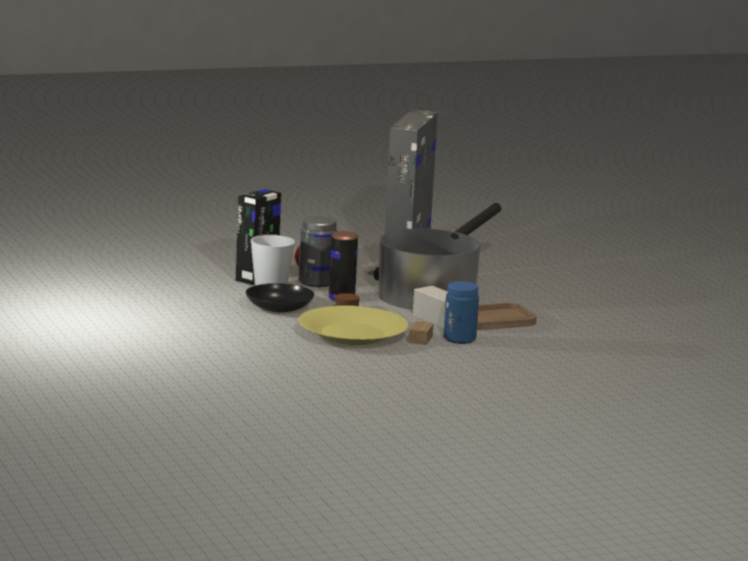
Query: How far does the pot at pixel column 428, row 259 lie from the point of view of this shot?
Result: 430 cm
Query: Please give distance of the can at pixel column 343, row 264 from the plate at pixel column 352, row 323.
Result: 17 cm
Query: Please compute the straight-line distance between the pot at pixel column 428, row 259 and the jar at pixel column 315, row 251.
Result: 26 cm
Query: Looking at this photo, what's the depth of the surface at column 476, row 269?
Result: 438 cm
